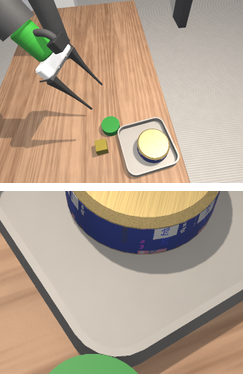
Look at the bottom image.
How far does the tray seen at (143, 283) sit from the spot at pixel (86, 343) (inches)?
~2.1 inches

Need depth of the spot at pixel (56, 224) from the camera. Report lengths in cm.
~32.7 centimeters

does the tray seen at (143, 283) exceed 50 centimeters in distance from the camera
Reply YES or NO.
NO

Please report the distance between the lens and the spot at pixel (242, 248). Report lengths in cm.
~32.6 centimeters

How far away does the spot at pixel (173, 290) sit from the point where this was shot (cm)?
~31.3 centimeters

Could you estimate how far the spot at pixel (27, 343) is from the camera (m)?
~0.298 meters

